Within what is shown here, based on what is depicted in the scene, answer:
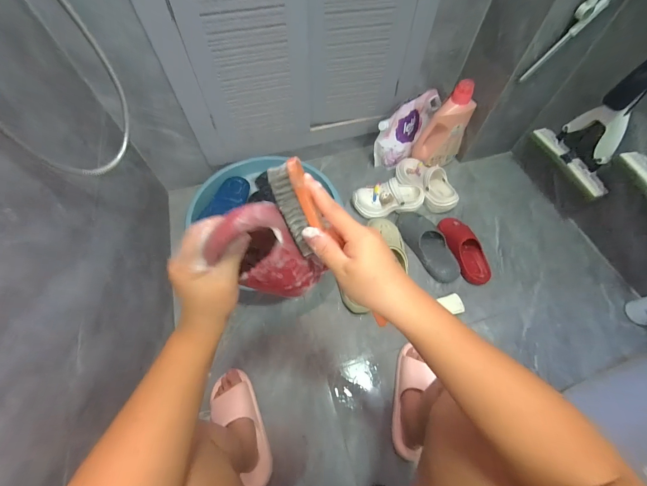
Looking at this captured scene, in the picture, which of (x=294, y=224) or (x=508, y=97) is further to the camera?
(x=508, y=97)

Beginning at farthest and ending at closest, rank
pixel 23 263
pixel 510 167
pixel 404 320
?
pixel 510 167, pixel 23 263, pixel 404 320

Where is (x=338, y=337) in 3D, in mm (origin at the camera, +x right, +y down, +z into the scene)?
(46, 282, 841)

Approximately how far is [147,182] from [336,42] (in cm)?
70.8

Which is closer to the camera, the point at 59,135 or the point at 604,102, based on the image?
the point at 59,135

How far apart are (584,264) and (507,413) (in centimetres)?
105.9

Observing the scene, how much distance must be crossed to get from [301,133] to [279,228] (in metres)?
0.804

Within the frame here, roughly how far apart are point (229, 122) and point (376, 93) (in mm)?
525

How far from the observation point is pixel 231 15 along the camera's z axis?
0.698 meters

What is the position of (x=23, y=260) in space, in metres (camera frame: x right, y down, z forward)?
(-0.443, 0.027, 0.416)

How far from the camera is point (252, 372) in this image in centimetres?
78.8

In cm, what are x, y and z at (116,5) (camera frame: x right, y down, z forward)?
(-44.0, -50.3, 59.8)

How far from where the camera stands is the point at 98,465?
0.780 ft

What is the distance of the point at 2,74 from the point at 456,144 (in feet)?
4.009

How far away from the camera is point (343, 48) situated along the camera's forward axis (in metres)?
0.859

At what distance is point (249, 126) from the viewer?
3.014 feet

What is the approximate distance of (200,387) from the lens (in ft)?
0.938

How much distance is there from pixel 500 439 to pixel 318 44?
3.129ft

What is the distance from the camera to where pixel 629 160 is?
0.827m

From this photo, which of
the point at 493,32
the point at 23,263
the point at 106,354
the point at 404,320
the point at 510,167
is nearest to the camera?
the point at 404,320

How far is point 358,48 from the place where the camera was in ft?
2.866

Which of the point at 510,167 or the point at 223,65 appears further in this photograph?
the point at 510,167

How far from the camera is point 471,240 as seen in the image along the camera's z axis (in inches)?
35.96
